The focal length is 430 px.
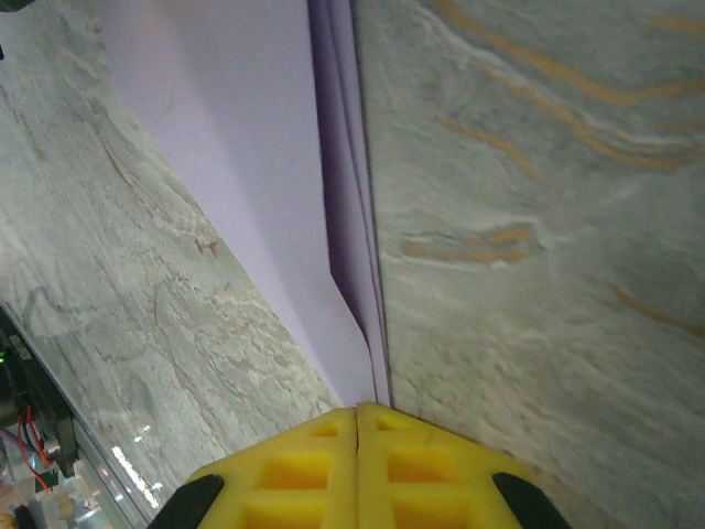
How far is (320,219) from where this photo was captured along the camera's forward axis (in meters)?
0.094

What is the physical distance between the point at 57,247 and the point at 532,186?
0.251m

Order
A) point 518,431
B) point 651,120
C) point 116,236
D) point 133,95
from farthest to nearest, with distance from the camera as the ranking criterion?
point 116,236 > point 133,95 > point 518,431 > point 651,120

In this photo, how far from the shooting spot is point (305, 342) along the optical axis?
103 mm

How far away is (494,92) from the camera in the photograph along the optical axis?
6.1cm

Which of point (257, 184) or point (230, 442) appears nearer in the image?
point (257, 184)

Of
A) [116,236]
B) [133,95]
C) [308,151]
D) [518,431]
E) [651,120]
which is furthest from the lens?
[116,236]

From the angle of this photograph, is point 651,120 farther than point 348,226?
No

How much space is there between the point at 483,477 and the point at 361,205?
0.164 feet

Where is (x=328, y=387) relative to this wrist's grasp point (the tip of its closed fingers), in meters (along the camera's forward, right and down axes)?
(0.007, -0.007, -0.007)

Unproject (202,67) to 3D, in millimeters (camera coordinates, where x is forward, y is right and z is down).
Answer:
(110, -39, -51)

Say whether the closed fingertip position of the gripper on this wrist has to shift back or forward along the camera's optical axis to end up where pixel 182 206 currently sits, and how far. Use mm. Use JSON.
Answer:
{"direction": "forward", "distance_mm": 35}

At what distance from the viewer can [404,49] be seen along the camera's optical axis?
2.68 inches

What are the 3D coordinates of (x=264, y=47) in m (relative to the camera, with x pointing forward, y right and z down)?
(0.093, -0.019, -0.047)

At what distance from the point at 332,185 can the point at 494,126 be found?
1.45 inches

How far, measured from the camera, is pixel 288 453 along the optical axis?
71mm

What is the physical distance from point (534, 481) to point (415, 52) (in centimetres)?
7.2

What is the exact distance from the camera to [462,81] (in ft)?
0.208

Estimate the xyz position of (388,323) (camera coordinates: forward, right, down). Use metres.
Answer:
(0.084, 0.007, 0.011)

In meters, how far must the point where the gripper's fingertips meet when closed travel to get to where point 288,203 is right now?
0.053

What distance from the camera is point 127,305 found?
17.9 centimetres

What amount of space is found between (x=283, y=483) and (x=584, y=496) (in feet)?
0.158

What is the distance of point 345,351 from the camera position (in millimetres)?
94

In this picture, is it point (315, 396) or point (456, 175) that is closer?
point (456, 175)

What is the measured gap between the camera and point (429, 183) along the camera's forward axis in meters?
0.071

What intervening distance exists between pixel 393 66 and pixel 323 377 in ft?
0.224

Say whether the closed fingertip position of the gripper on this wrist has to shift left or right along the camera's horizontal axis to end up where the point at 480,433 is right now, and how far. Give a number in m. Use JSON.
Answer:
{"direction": "right", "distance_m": 0.021}
